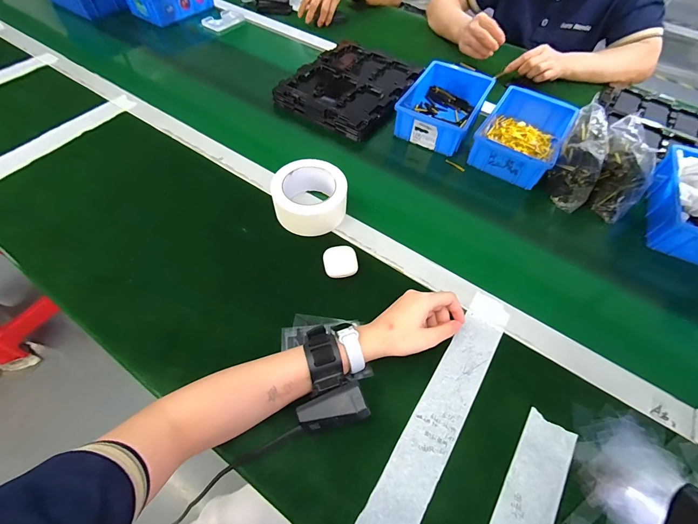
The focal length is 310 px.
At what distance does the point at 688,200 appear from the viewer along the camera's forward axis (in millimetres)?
494

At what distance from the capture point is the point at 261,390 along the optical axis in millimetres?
313

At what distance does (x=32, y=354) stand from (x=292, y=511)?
1.275 meters

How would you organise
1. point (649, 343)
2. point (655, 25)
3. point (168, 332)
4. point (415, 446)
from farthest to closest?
point (655, 25)
point (649, 343)
point (168, 332)
point (415, 446)

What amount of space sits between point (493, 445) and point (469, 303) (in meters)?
0.169

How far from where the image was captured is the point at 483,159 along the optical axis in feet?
1.829

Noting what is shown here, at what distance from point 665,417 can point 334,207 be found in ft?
1.585

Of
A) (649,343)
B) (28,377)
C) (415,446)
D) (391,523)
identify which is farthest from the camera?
(28,377)

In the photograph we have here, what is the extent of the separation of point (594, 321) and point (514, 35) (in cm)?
82.7

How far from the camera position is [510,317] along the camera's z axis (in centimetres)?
41.7

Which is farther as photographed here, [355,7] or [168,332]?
[355,7]

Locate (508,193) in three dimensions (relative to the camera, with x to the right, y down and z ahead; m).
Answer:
(0.305, -0.131, 0.591)

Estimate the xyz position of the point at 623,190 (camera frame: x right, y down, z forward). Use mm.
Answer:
(440, -115, 496)

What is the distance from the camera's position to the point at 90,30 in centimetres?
90.6

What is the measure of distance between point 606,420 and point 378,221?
2.088 ft

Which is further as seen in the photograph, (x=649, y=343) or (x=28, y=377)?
(x=28, y=377)

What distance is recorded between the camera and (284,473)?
314mm

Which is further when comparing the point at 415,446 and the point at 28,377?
the point at 28,377

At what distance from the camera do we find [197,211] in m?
0.518

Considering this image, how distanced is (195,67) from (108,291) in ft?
2.616

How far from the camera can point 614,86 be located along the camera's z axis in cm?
73.0

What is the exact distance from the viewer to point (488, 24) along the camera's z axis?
2.248ft

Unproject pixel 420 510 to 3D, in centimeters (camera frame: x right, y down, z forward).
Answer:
(7.1, 24.7, 30.7)
